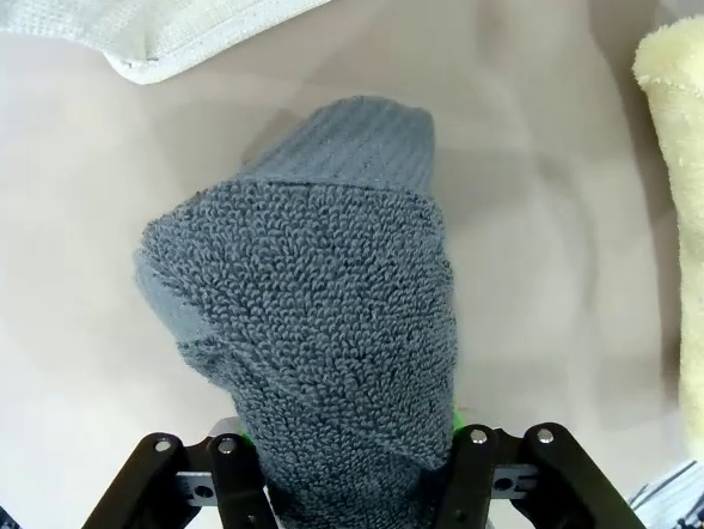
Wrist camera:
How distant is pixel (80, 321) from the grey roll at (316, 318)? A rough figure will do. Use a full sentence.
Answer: The grey roll at (316, 318) and pixel (80, 321) sit about 14 cm from each other.
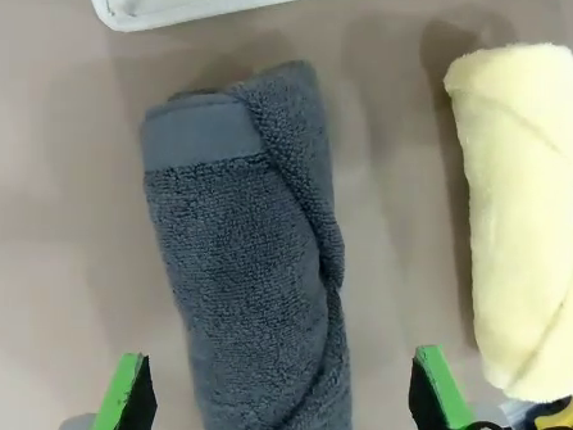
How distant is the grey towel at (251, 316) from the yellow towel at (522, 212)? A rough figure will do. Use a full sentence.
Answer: The yellow towel at (522, 212) and the grey towel at (251, 316) sit about 15 cm from each other.
